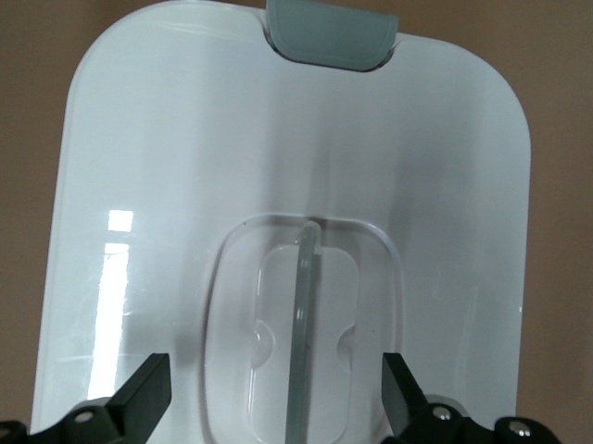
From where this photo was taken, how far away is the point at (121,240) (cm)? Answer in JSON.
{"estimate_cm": 16.8}
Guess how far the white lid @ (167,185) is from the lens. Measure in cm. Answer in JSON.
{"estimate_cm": 17.4}
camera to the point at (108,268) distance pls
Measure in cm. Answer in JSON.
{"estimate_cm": 16.6}
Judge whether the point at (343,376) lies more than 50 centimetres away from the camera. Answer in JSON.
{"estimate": false}
